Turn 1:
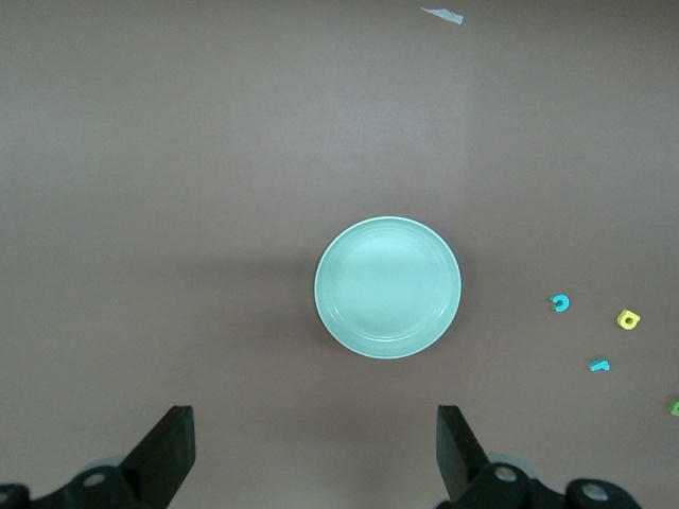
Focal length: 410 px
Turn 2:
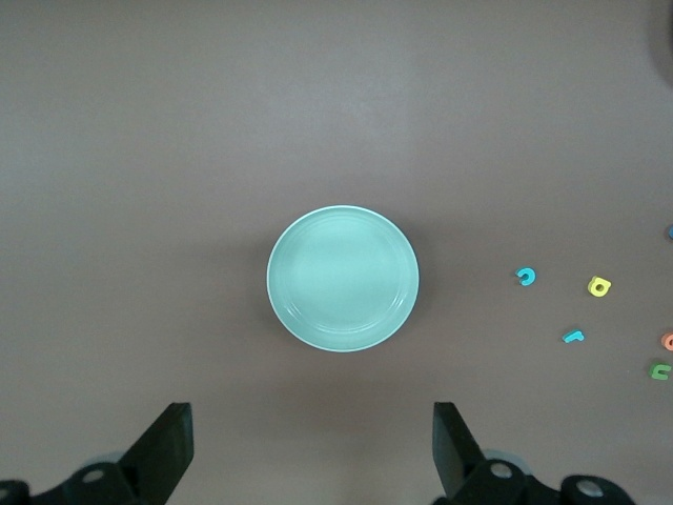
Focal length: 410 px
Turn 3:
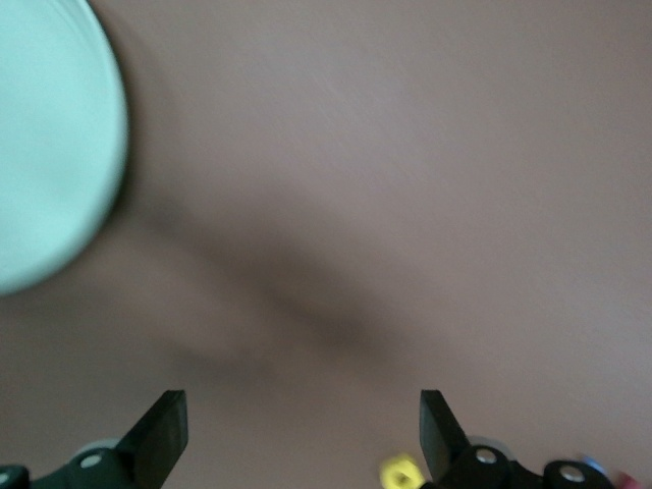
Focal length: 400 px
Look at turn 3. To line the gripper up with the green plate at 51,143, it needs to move 143 mm left.
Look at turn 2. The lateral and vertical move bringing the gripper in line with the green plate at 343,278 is 14 mm right and 0 mm up.
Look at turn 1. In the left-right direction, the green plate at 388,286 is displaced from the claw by 74 mm right.
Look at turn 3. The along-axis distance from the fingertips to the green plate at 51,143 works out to 61 mm.
